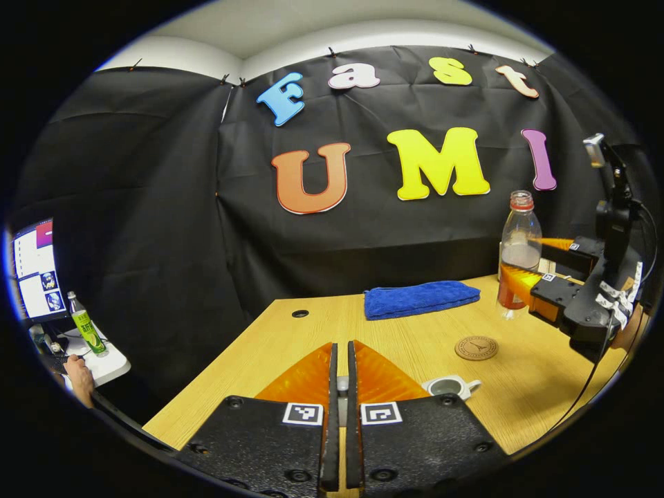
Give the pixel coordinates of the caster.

Not in frame

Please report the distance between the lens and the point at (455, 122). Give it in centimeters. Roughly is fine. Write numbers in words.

Fifty-nine centimetres

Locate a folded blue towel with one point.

(421, 300)

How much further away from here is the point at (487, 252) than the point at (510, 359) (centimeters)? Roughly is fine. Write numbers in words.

Thirty-eight centimetres

